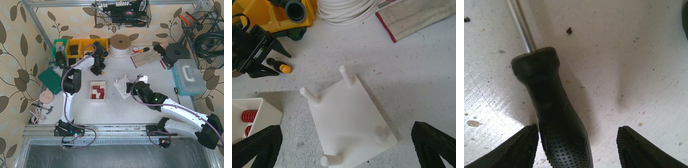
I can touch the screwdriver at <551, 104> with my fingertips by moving 1.4 cm to the left, 3.2 cm up and 1.2 cm back.
